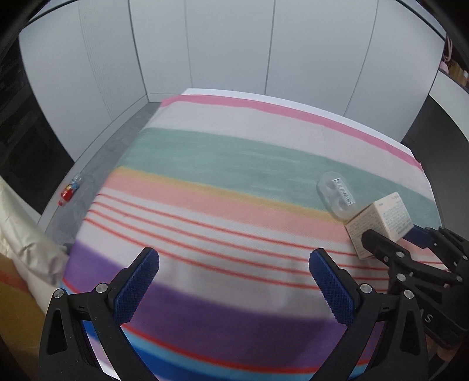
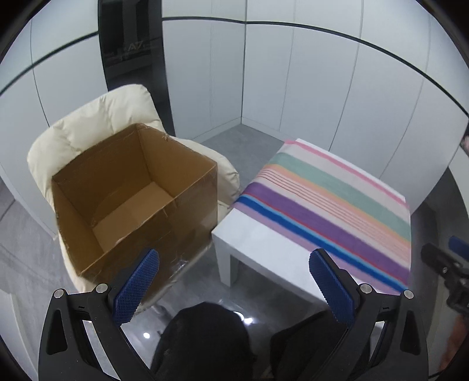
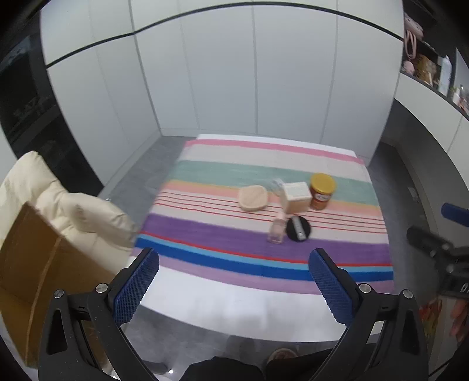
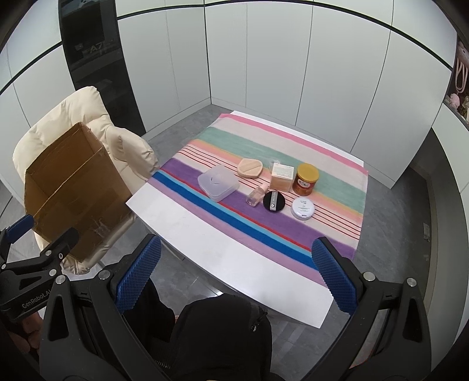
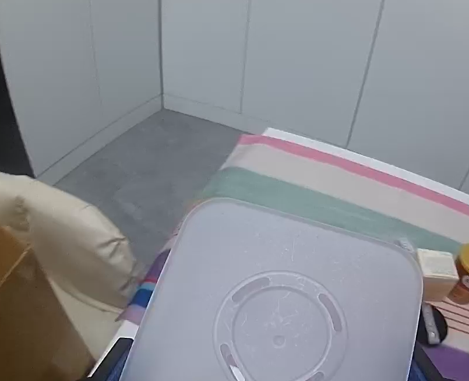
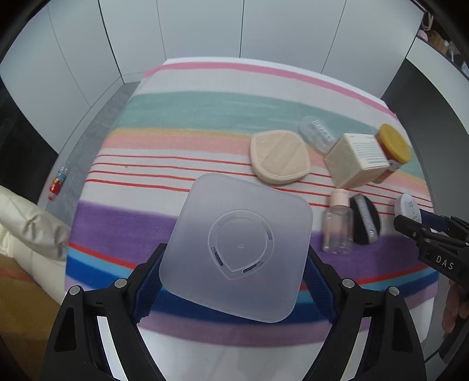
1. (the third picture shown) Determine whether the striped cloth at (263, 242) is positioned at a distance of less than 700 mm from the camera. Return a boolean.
True
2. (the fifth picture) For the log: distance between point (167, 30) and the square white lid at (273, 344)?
About 1605 mm.
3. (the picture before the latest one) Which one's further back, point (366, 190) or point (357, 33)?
It's point (357, 33).
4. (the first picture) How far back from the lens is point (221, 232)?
It's 162 mm away.
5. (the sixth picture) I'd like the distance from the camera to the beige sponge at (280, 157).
The beige sponge at (280, 157) sits about 171 mm away.
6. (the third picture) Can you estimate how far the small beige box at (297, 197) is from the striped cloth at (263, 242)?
Around 109 mm, point to point.
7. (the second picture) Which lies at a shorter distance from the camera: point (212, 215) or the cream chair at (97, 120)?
The nearer one is point (212, 215).
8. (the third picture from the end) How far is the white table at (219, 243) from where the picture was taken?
About 368 mm from the camera.
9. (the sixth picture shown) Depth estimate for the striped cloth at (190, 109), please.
I'd estimate 219 mm.
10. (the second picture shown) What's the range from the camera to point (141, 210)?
479 mm from the camera.
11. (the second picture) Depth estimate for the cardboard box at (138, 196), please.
Around 511 mm.
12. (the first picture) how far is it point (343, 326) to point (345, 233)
Around 97 mm.
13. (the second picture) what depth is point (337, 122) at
Looks like 1066 mm.
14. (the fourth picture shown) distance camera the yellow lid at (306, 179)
Around 395 mm.
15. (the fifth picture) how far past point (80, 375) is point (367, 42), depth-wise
Around 787 mm, I think.
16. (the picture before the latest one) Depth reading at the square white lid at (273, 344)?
92 mm or so.
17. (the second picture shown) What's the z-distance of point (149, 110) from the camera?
Somewhere near 537 mm.
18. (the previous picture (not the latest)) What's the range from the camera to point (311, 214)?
Point (311, 214) sits about 504 mm away.
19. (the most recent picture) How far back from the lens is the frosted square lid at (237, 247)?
Roughly 97 mm.
